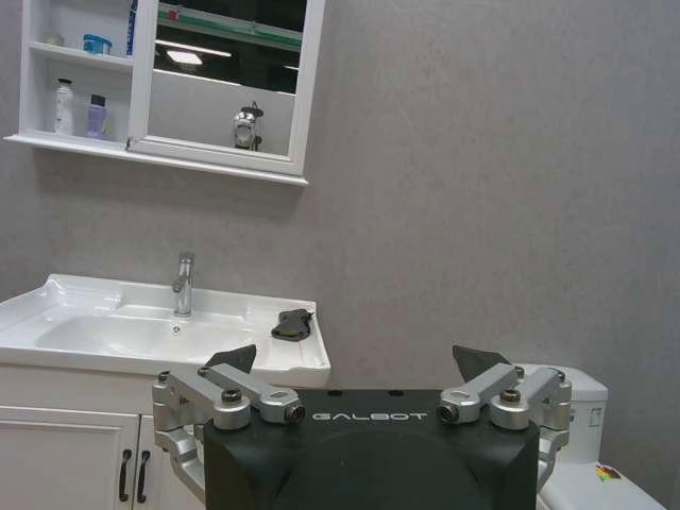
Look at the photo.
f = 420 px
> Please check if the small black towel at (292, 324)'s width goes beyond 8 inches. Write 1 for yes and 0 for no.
0
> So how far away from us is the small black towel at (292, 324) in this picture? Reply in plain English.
The small black towel at (292, 324) has a depth from the camera of 43.5 inches.
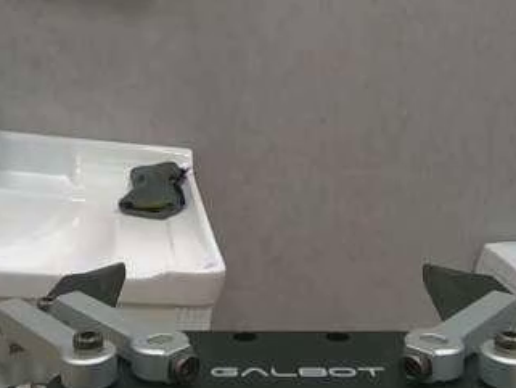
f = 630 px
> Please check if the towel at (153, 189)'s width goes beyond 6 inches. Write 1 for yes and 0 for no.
0
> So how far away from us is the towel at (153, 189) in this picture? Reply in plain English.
The towel at (153, 189) has a depth from the camera of 38.8 inches.
